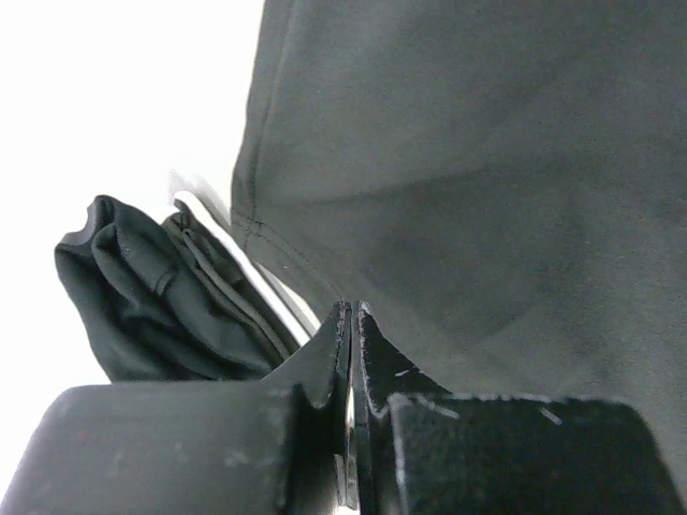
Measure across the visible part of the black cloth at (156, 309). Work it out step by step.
Actual size ≈ 5.8 cm
Opposite edges: (99, 363), (193, 276)
Size in the image = √((193 − 99)² + (363 − 276)²) = 128 px
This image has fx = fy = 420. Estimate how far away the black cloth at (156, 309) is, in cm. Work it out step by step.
Depth = focal length × actual size / size in the image = 420 × 5.8 / 128 = 19.0 cm
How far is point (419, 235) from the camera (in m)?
0.132
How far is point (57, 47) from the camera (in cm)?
24.3
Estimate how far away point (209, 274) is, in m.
0.217
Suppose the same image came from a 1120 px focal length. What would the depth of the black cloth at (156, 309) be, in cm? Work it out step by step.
Depth = focal length × actual size / size in the image = 1120 × 5.8 / 128 = 50.8 cm
